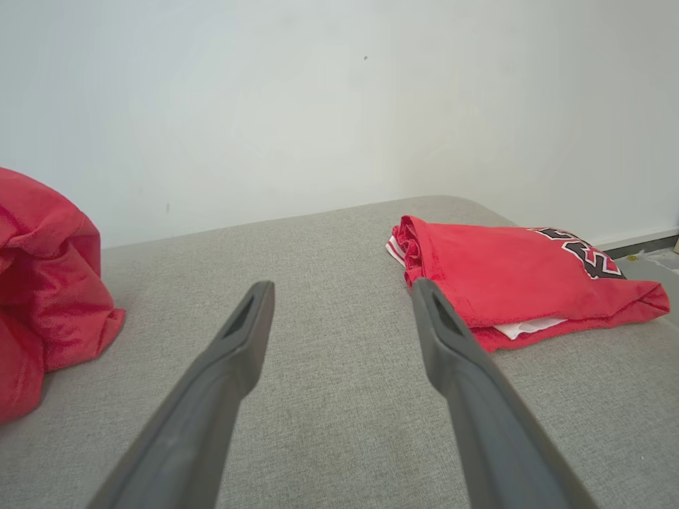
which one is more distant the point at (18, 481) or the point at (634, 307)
the point at (634, 307)

